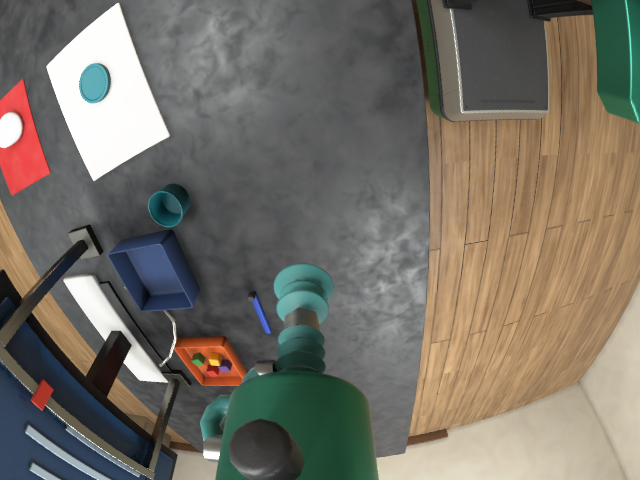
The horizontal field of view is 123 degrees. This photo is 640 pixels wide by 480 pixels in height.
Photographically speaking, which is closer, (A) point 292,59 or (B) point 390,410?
(A) point 292,59

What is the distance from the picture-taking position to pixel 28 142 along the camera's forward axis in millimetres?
386

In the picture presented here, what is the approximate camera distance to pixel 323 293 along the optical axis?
0.375ft

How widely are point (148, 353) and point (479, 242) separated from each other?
151.6 cm

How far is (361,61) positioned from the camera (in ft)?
1.21

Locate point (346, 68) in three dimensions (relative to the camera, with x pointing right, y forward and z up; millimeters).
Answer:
(38, 375, 244)

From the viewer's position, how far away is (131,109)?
1.255 ft

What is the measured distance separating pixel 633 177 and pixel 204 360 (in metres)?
2.54

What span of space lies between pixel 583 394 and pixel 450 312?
304.5 cm

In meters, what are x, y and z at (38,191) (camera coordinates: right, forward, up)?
(-0.629, 0.448, 0.108)

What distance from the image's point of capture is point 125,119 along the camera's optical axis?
1.279 feet

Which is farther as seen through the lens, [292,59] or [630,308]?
[630,308]

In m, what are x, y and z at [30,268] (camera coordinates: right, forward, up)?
(-2.184, 1.483, -0.215)

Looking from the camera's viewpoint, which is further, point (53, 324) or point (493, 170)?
point (53, 324)

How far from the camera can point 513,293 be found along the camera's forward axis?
1.60 meters

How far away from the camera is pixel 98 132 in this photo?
39.5cm

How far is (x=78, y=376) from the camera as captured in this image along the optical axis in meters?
0.44

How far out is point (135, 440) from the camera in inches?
20.47

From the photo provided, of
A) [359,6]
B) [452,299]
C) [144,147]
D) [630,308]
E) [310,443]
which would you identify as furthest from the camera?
[630,308]

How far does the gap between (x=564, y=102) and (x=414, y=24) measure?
4.255 ft

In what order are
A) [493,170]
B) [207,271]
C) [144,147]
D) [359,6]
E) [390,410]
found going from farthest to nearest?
[493,170], [390,410], [207,271], [144,147], [359,6]

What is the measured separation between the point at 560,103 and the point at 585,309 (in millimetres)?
1813

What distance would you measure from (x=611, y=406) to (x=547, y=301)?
7.437 feet
